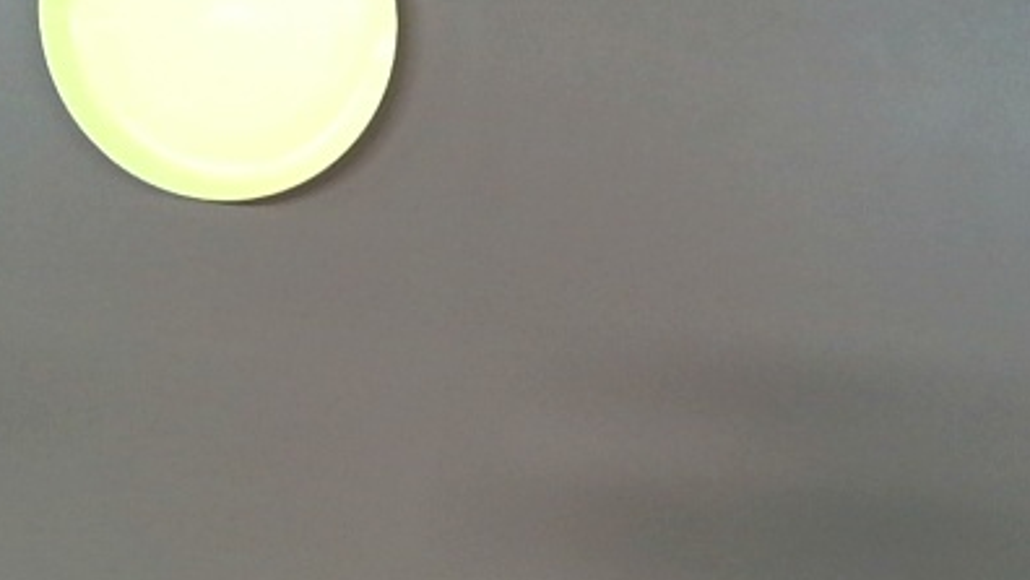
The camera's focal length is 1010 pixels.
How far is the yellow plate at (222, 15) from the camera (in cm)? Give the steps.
Real size: about 18.5 cm
Edges: (40, 15), (396, 15)
Size in pixels = 396 - 40 = 356 px
Depth = focal length * real size / size in pixels = 1010 * 18.5 / 356 = 52.5 cm
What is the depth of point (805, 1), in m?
0.538
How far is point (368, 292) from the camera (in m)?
0.569
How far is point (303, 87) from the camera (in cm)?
54.0
